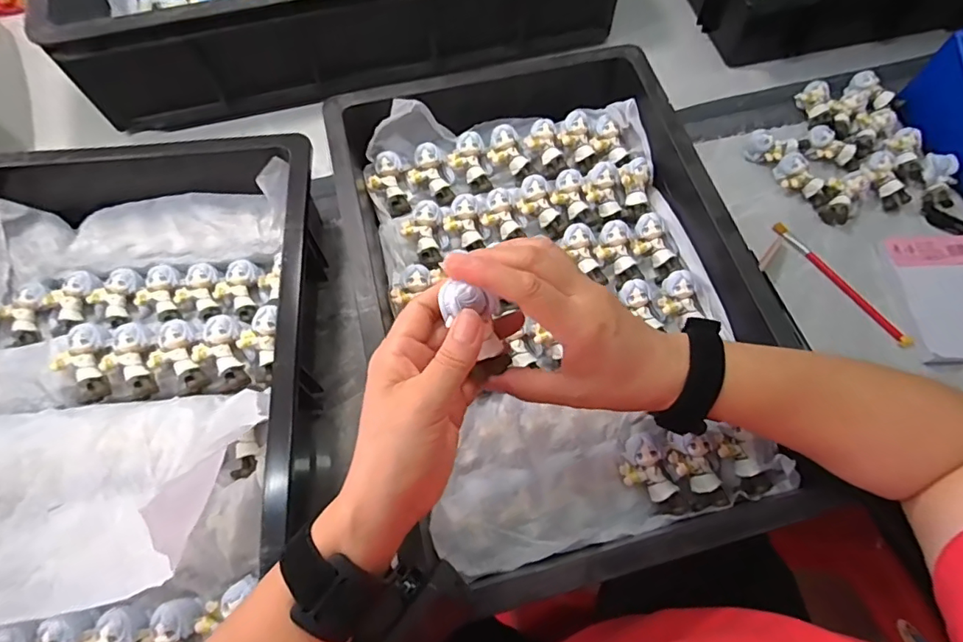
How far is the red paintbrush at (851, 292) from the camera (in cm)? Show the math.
Opposite edges: (773, 224), (909, 345)
Real span parallel to the image plane ≈ 18.2 cm
Apparent span = √((909 − 773)² + (345 − 224)²) = 182 px
Focal length ≈ 510 px
Depth = focal length × real span ÷ apparent span = 510 × 18.2 ÷ 182 = 51.0 cm
